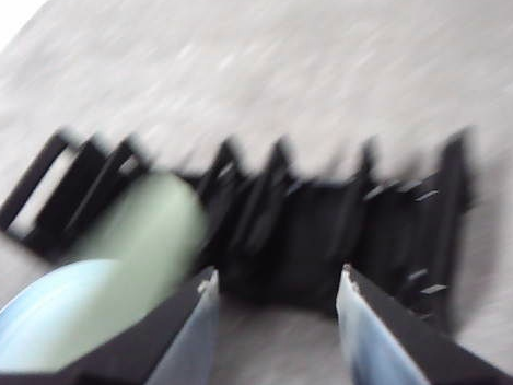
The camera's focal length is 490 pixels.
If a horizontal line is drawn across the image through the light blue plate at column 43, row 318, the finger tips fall above it.
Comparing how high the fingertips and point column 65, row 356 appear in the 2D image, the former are higher.
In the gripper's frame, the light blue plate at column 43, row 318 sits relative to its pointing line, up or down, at 18.6 centimeters down.
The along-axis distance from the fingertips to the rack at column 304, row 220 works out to 26.0 centimeters.
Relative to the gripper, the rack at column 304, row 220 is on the right.
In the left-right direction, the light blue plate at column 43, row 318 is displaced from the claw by 20.0 centimeters left.
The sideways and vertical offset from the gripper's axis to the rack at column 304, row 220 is 2.2 centimeters right and 10.6 centimeters down.
